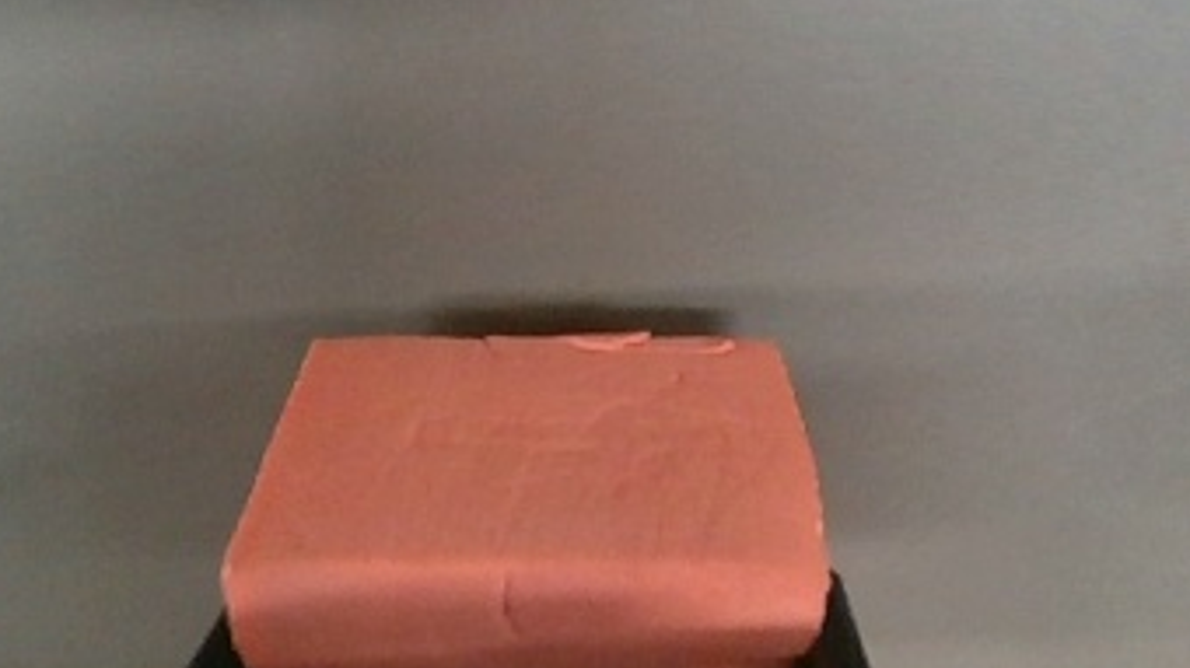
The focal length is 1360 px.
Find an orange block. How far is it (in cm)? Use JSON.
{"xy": [526, 561], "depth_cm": 13.6}
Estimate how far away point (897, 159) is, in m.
0.193
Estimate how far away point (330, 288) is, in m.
0.196
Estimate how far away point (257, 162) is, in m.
0.190
